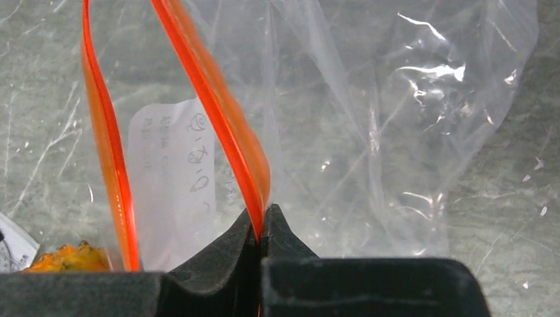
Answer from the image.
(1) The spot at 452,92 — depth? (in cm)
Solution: 32.4 centimeters
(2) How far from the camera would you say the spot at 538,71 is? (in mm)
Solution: 312 millimeters
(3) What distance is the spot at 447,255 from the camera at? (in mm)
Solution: 323 millimeters
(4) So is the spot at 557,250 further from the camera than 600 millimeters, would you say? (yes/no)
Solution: no
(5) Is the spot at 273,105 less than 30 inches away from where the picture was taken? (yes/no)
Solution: yes
